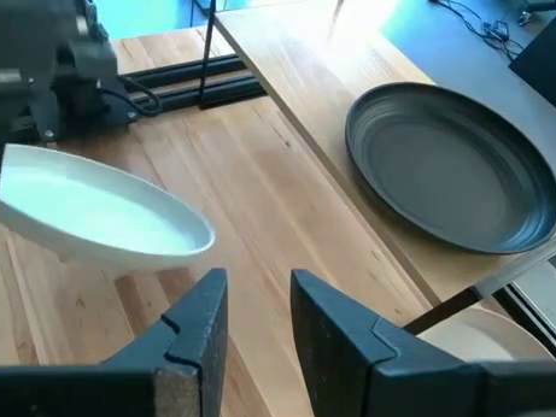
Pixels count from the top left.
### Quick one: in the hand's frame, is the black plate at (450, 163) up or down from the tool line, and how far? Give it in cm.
2.7 cm down.

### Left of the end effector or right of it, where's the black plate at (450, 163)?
Right.

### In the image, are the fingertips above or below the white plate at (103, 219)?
Below.

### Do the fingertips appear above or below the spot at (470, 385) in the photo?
Above.

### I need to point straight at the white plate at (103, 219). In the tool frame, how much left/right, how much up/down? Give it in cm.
11.9 cm to the left and 6.4 cm down.

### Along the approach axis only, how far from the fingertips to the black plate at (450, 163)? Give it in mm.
About 275 mm.

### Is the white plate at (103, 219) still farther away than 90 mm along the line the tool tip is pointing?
Yes.

